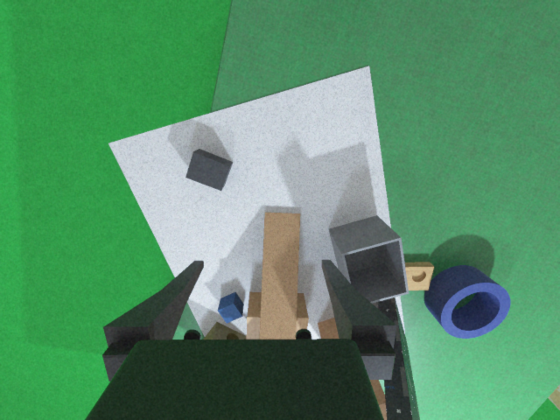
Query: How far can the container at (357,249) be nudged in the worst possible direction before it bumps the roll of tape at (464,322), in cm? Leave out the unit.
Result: 9.2
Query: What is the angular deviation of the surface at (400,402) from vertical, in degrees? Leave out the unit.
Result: 0
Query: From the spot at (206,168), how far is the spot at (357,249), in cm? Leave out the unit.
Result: 21.6
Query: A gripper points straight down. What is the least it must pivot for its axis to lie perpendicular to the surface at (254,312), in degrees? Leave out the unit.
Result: 89
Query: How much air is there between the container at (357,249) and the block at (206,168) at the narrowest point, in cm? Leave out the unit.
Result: 16.7
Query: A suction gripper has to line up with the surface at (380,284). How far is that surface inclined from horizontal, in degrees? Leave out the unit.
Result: 90
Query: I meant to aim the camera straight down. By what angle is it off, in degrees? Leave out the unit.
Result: 21
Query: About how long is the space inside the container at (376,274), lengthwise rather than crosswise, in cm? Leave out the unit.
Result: 8.2
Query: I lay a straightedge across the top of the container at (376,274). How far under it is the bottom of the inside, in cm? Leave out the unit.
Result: 7.3
